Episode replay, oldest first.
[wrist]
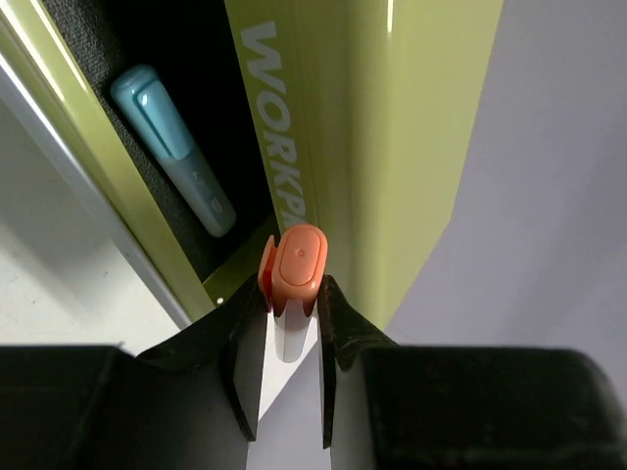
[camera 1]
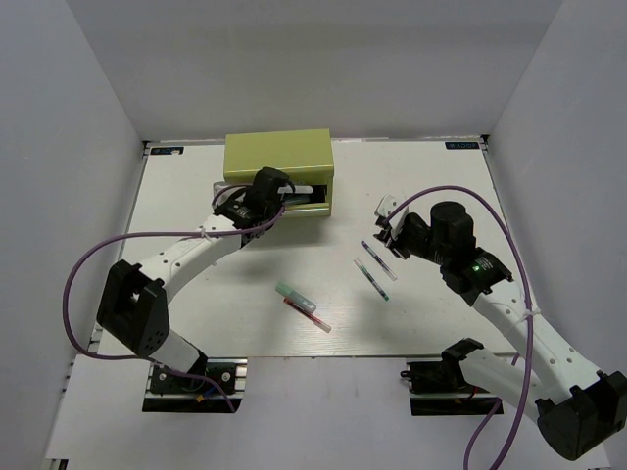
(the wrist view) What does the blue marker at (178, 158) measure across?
22 mm.

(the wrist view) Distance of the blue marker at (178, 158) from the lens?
201 mm.

